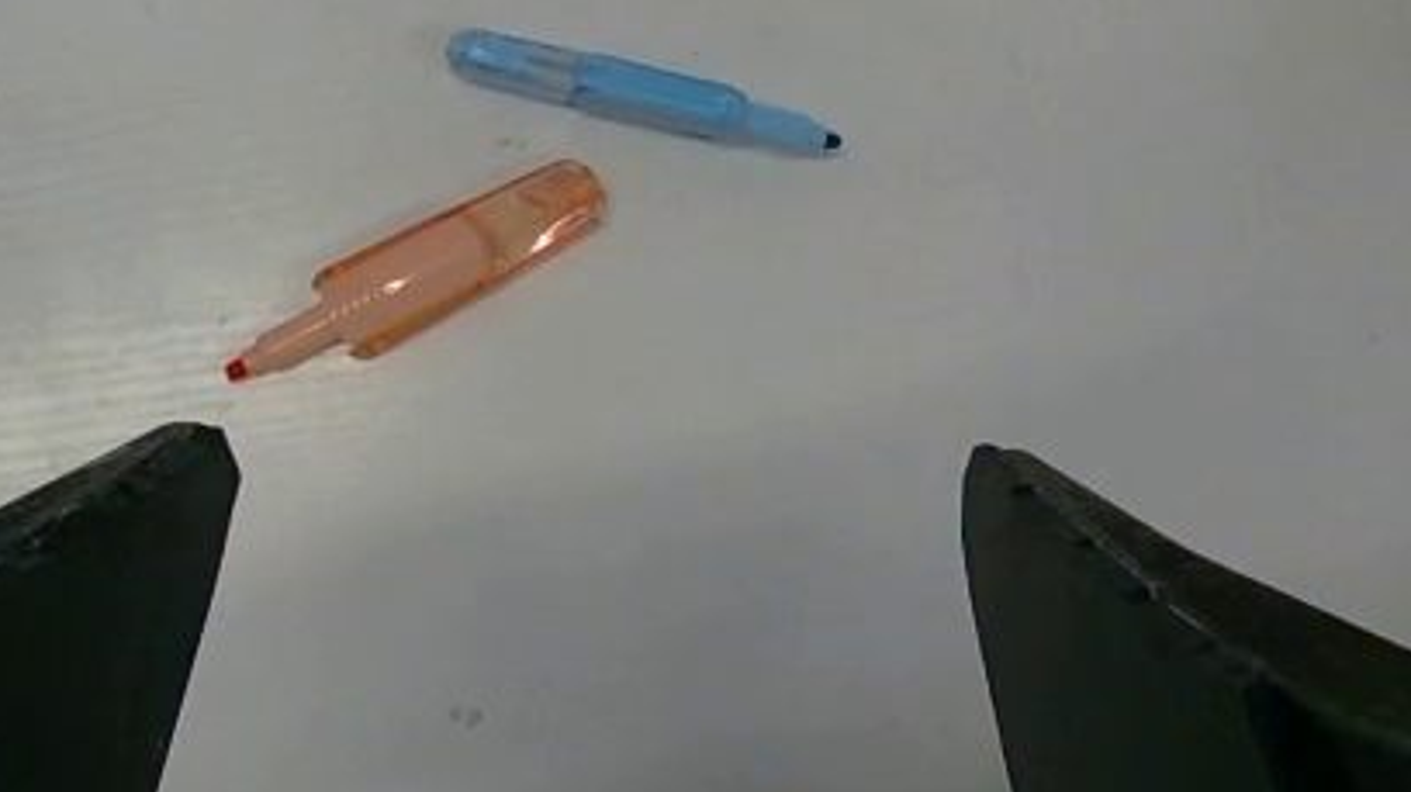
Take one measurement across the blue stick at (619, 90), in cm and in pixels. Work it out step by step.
Physical span ~ 11.6 cm
Edges: (446, 47), (839, 145)
Span in the image = sqrt((839 - 446)**2 + (145 - 47)**2) = 405 px
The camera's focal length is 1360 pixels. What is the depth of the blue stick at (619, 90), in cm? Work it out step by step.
Depth = focal length * physical span / span in the image = 1360 * 11.6 / 405 = 39.0 cm
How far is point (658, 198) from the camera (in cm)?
39.8
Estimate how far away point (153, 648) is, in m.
0.129
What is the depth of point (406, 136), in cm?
38.5
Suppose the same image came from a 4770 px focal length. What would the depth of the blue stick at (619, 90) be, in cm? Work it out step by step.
Depth = focal length * physical span / span in the image = 4770 * 11.6 / 405 = 136.6 cm
